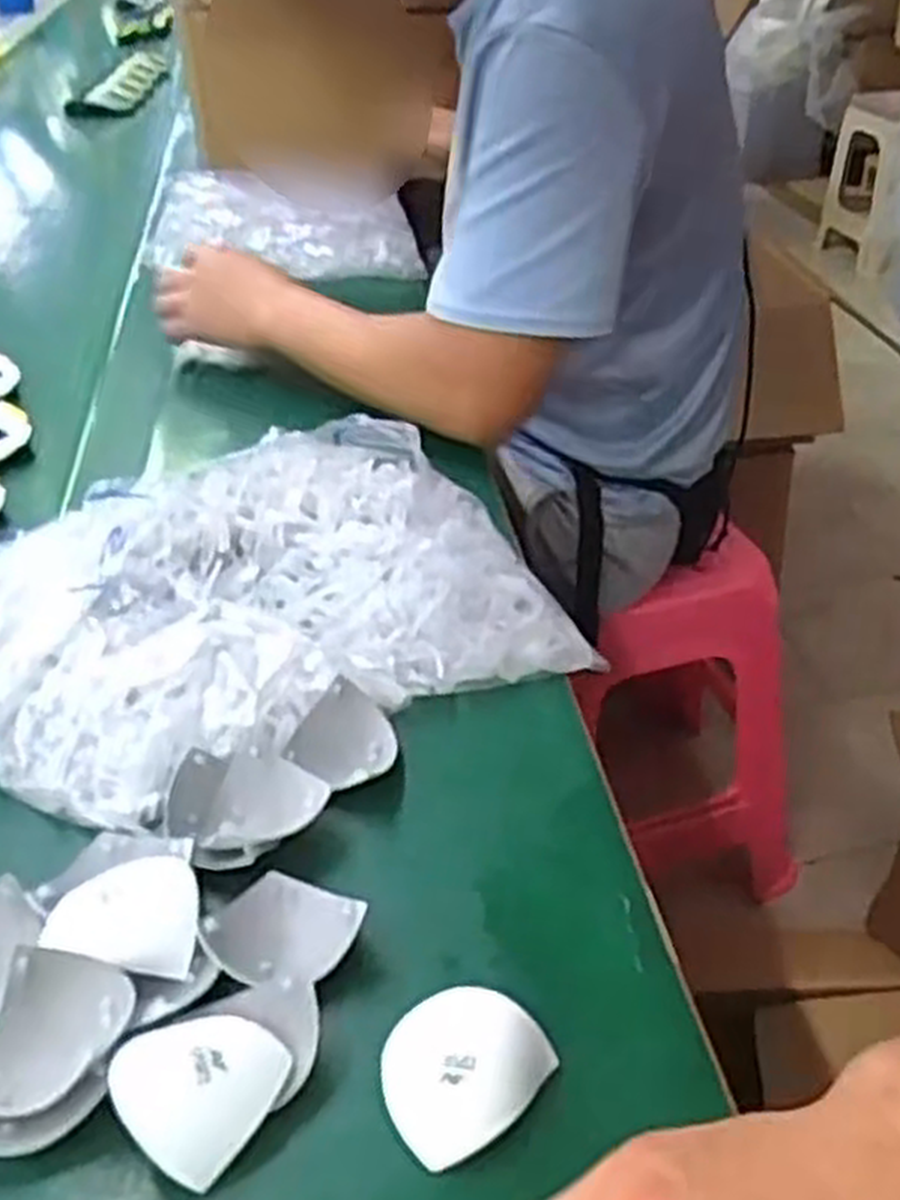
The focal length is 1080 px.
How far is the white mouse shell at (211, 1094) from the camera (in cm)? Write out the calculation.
Edges: (258, 1023), (146, 1159)
Real size ≈ 6.4 cm
Size in pixels = sqrt((258 - 146)^2 + (1159 - 1023)^2) = 176 px
Depth = focal length * real size / size in pixels = 1080 * 6.4 / 176 = 39.3 cm
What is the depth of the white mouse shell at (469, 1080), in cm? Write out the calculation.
Edges: (393, 1128), (534, 1017)
Real size ≈ 6.7 cm
Size in pixels = sqrt((534 - 393)^2 + (1128 - 1017)^2) = 179 px
Depth = focal length * real size / size in pixels = 1080 * 6.7 / 179 = 40.4 cm
